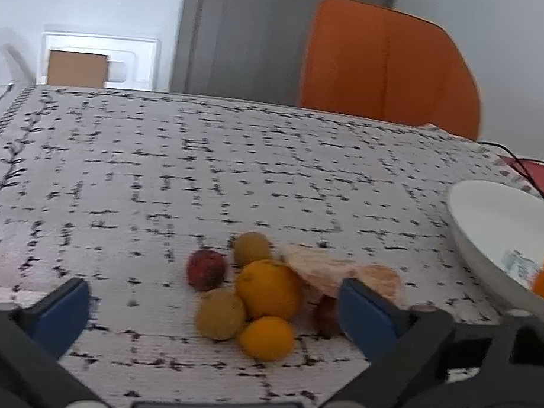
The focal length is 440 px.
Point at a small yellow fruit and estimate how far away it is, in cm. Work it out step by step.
Position in the image: (268, 287)
Endpoints: (235, 287), (300, 291)
Apparent size = sqrt((300 - 235)^2 + (291 - 287)^2) = 65 px
Actual size: about 3.6 cm
Distance from the camera = focal length * actual size / apparent size = 440 * 3.6 / 65 = 24.4 cm
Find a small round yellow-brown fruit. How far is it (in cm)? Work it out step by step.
Position in the image: (268, 338)
Endpoints: (238, 339), (294, 339)
Apparent size = 294 - 238 = 56 px
Actual size: about 2.8 cm
Distance from the camera = focal length * actual size / apparent size = 440 * 2.8 / 56 = 22.0 cm
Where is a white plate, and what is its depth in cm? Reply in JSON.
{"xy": [505, 231], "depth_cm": 36.3}
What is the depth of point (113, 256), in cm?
26.5
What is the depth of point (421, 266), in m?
0.31
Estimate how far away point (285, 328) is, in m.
0.21
